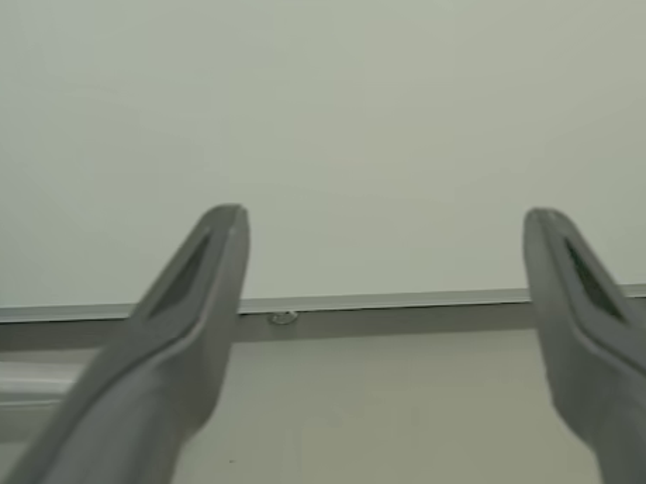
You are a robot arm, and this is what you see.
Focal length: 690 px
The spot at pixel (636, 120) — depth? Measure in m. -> 0.72
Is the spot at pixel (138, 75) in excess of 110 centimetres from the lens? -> Nope.
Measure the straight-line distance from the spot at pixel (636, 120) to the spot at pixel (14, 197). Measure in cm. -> 67
